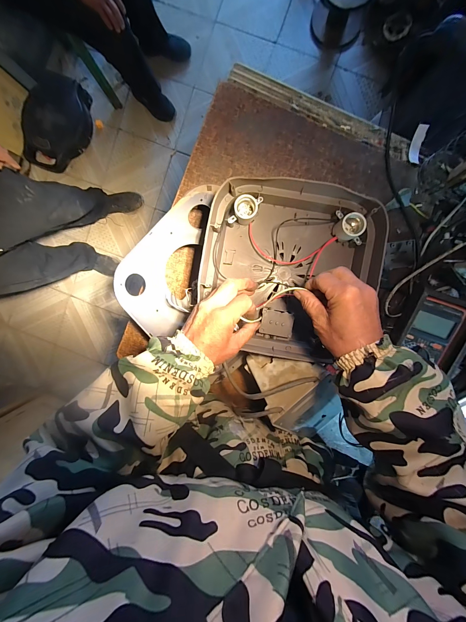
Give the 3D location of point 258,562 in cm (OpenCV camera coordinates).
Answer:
(1.8, 17.8, 17.8)

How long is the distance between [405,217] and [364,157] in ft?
0.45

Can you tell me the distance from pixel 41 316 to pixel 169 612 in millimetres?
1481

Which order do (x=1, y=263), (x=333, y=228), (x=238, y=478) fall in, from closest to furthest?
(x=238, y=478) → (x=333, y=228) → (x=1, y=263)

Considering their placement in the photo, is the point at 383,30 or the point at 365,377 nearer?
the point at 365,377

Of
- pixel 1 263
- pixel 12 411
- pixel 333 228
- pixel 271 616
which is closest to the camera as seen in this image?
pixel 271 616

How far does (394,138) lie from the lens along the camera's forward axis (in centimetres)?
48.9

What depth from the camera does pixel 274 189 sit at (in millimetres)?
397

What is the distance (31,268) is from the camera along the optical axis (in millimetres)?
845

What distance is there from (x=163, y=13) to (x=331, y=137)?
1.36 metres

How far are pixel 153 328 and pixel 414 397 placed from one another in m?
0.39

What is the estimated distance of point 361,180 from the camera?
482mm

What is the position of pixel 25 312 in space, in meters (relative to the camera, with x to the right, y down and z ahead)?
(-1.053, 0.009, 1.278)

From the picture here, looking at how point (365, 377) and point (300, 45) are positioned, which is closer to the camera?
point (365, 377)

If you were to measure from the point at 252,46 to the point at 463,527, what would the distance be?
172.1 cm

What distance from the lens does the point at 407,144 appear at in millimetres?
483

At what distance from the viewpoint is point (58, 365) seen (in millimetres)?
1304

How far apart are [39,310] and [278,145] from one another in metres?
1.38

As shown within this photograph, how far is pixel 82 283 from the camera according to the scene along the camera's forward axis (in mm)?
1264

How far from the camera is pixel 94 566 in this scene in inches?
7.15

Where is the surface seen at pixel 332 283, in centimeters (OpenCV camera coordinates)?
(11.6, -3.2, 29.3)

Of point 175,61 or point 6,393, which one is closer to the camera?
point 175,61

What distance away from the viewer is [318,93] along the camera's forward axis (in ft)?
3.92
